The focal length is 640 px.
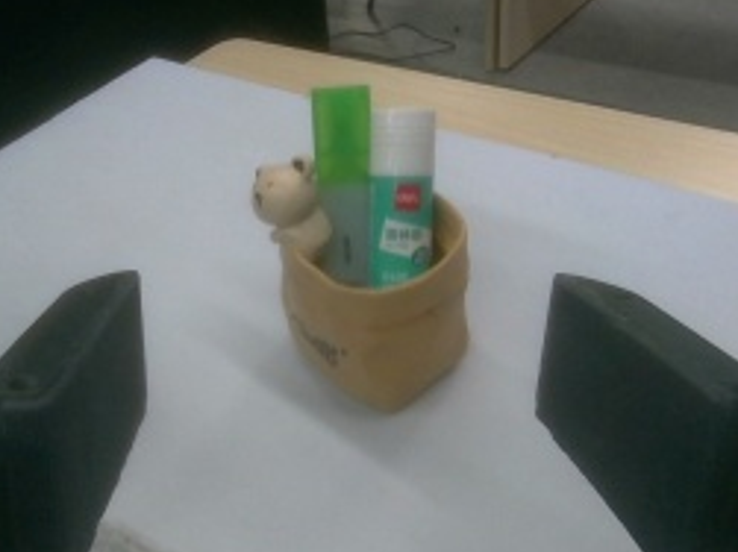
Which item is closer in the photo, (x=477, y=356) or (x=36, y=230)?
(x=477, y=356)

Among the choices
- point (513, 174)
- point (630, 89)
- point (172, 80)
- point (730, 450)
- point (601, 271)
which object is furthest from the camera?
point (630, 89)

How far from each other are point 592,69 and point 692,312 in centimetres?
167.7

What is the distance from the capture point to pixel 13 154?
49.0cm

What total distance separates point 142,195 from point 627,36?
185.8cm

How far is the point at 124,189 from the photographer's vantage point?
43.4 centimetres

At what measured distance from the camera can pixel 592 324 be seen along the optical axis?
0.093 metres

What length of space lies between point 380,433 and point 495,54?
171.9 centimetres

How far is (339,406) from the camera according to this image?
28.8 centimetres

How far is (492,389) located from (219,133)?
0.973ft

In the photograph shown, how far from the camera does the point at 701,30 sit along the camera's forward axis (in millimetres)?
1910

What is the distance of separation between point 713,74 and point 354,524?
5.997 feet

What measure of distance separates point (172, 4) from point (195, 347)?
40.11 inches

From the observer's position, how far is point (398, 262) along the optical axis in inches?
9.94

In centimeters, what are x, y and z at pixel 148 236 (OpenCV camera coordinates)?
(-14.0, -2.5, 39.1)

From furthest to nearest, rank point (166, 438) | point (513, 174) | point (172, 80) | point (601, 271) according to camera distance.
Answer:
point (172, 80)
point (513, 174)
point (601, 271)
point (166, 438)

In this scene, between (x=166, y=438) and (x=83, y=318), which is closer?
(x=83, y=318)

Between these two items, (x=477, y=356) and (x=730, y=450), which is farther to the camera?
(x=477, y=356)

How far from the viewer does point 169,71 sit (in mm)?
563

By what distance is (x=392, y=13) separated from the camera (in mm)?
2215

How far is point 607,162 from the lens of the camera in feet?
1.409

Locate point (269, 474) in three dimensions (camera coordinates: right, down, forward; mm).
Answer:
(-43, 84, 266)

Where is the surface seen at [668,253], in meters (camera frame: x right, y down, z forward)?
(0.147, -0.011, 0.338)
